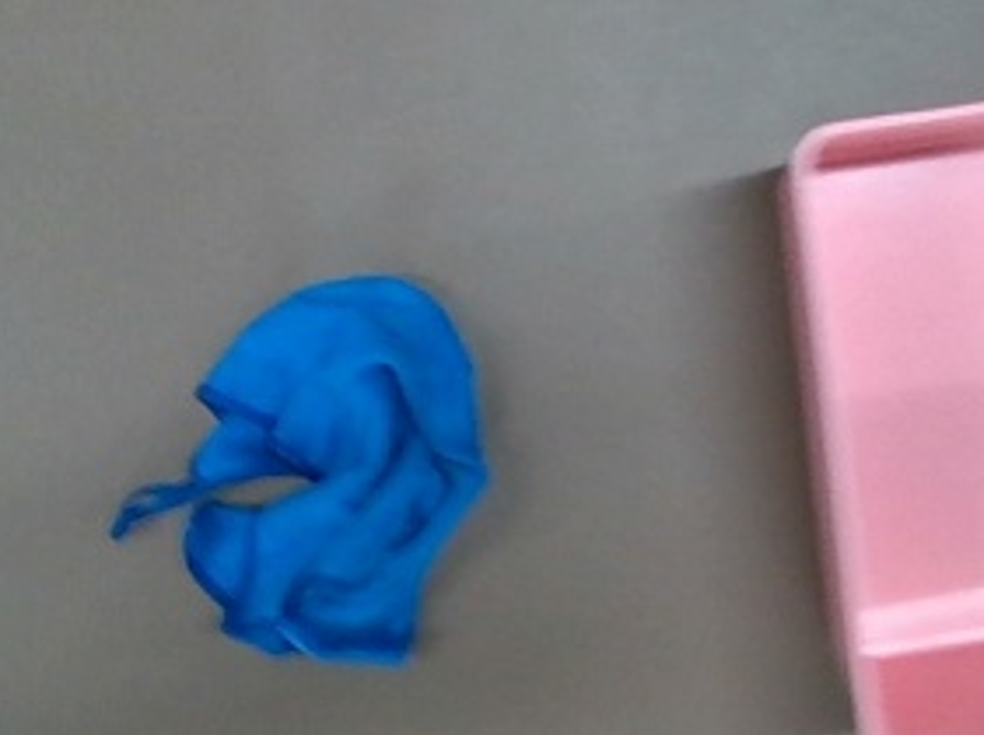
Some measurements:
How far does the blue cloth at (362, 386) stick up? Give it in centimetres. approximately 3.5cm
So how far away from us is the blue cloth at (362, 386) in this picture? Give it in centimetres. approximately 54.7cm
